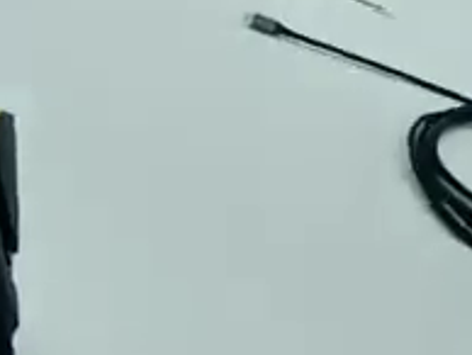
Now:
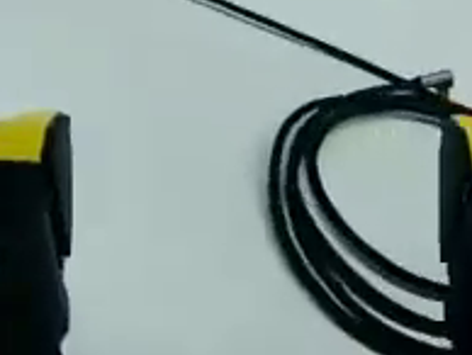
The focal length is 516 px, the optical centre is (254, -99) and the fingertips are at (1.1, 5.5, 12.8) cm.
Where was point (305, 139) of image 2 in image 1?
[424, 148]
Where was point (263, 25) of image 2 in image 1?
[362, 64]
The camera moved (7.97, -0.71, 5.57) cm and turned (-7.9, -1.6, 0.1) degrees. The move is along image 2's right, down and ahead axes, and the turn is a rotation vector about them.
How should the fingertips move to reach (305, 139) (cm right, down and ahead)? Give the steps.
Same point in image 1: (424, 148)
Lens distortion: too large to triangulate
Depth ≈ 20.6 cm
Right of the camera ≈ 2.2 cm
Down from the camera ≈ 10.3 cm
Offset = (right, down, depth) - fingertips = (2.2, 10.3, 20.6) - (1.1, 5.5, 12.8) = (1.1, 4.8, 7.8) cm
Between the fingers? no
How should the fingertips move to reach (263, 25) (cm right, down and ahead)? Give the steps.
Same point in image 1: (362, 64)
Lens distortion: noticeable, but triangulation still works here
With the camera's turn undone = (362, 64) rotated by (7.9, 1.6, -0.1) degrees = (374, -11)
Disparity in x = 374 - 263 = 111 px
Pixels from centre = 374 - 254 = 120 px
Depth = (focal length * move right - pixels from centre * move ahead) / disparity = (516 * 7.97 - 120 * 5.57) / 111 = (4112.52 - 668.4) / 111 = 3444.12 / 111 = 31.0 cm
Right of the camera ≈ 0.6 cm
Down from the camera ≈ 7.6 cm
Offset = (right, down, depth) - fingertips = (0.6, 7.6, 31.0) - (1.1, 5.5, 12.8) = (-0.5, 2.1, 18.2) cm
Between the fingers? no
